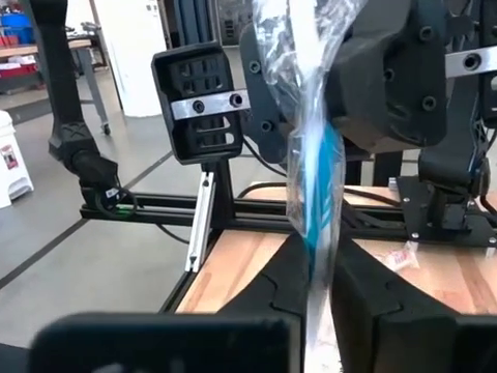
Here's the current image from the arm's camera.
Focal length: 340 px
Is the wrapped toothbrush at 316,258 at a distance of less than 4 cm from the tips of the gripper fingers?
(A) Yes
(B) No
(A)
